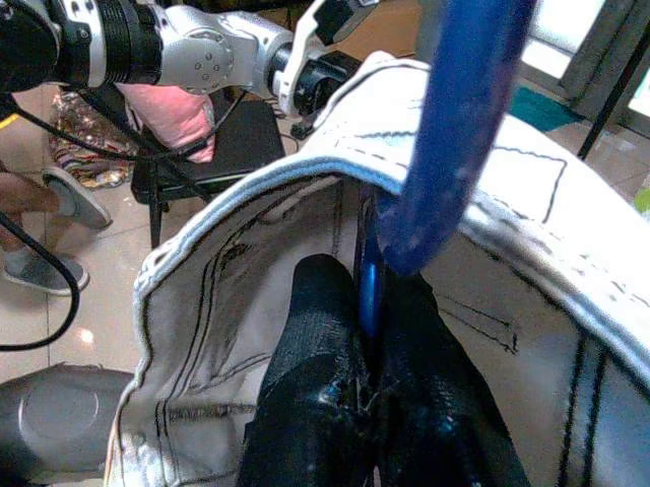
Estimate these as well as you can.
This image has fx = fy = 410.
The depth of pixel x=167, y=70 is 31.6 centimetres.
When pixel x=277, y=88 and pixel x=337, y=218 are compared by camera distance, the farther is pixel x=277, y=88.
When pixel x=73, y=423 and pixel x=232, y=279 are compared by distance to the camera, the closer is pixel x=232, y=279.
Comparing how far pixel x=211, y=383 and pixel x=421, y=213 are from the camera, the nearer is pixel x=421, y=213.
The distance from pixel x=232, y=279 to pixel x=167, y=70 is 27.0 centimetres.
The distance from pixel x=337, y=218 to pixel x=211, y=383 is 6.8 centimetres.
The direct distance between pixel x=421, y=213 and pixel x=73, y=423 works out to 32.3 centimetres.
